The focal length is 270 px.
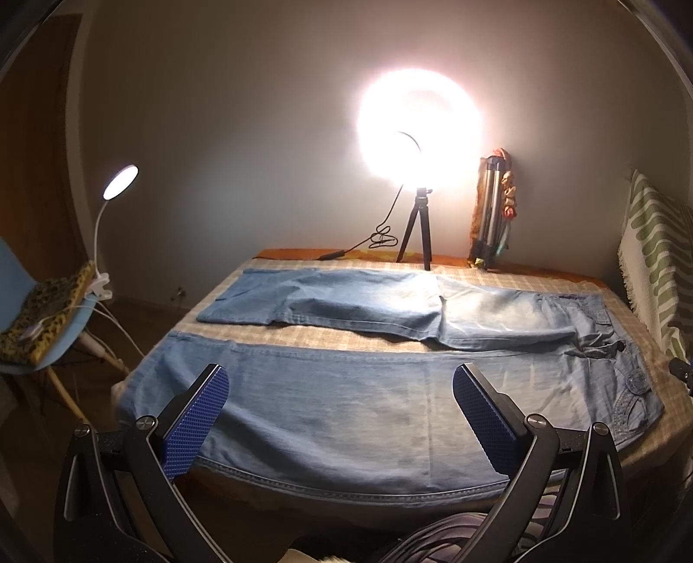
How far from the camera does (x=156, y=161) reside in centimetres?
70.2

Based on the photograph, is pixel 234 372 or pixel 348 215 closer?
pixel 234 372

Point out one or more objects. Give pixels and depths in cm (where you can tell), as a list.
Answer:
- folded tripod [492,208]: 54.7 cm
- clip lamp [121,182]

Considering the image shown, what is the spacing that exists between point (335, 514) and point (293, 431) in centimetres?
10.1

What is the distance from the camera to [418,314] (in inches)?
16.71

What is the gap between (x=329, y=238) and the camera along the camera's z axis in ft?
2.350

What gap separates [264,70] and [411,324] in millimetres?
717

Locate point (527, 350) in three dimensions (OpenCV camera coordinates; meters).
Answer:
(0.292, 0.093, 0.338)

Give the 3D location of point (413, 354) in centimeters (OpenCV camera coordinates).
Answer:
(10.1, 9.0, 36.0)

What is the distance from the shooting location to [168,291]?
1003mm

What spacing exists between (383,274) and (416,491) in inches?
16.99

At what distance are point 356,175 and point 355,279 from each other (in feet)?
0.876

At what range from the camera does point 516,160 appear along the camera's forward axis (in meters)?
0.512

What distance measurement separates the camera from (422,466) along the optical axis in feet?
0.693

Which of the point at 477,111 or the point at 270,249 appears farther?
the point at 270,249

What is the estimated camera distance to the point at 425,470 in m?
0.207

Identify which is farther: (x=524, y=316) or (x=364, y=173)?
(x=364, y=173)

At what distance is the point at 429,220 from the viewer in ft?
2.118
